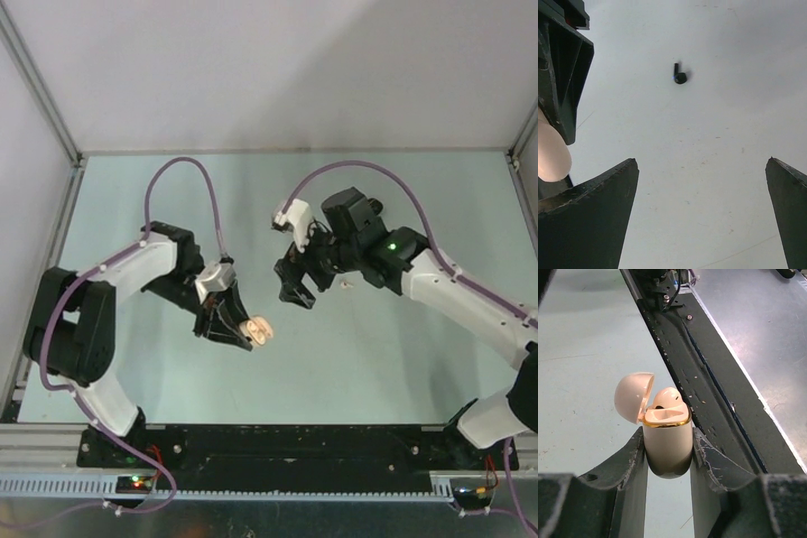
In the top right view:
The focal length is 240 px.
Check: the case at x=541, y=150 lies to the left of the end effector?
Yes.
